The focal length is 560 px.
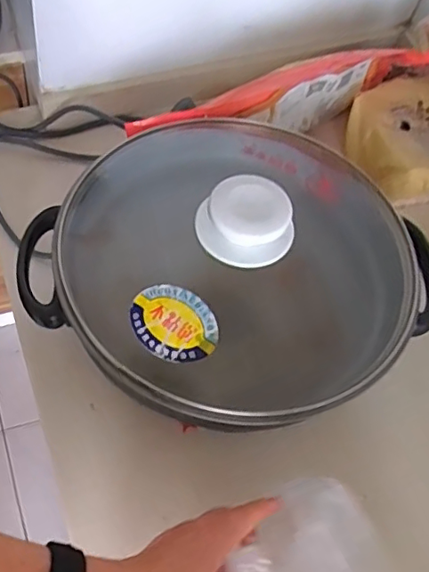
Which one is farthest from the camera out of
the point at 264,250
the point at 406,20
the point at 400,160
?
the point at 406,20

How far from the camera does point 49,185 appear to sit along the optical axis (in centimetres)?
69.9

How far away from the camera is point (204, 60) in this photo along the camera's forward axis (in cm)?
74.7

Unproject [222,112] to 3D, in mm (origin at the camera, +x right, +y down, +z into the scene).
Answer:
(3, -174, 614)

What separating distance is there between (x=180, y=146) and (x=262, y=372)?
244mm

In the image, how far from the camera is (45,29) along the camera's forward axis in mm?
644

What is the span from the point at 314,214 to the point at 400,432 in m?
0.235

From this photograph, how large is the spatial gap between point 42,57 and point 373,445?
0.565 metres

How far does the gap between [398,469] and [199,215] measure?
31.9 centimetres

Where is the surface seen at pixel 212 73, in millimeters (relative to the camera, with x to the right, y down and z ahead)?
(-10, -265, 760)

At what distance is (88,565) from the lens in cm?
34.2

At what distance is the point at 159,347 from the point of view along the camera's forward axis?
443 millimetres

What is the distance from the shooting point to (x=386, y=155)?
27.08 inches

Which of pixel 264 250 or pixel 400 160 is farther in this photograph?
pixel 400 160

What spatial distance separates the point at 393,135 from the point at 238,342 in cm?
30.0

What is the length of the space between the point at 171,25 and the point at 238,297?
0.341m

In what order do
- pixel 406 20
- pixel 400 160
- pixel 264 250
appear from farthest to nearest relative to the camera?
pixel 406 20 → pixel 400 160 → pixel 264 250

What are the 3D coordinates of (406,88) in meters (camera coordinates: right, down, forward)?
(0.212, -0.222, 0.736)

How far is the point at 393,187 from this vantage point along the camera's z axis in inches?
26.94

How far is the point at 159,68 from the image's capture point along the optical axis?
2.390 feet

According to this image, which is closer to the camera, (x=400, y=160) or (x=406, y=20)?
(x=400, y=160)

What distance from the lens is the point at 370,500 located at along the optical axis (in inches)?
21.85
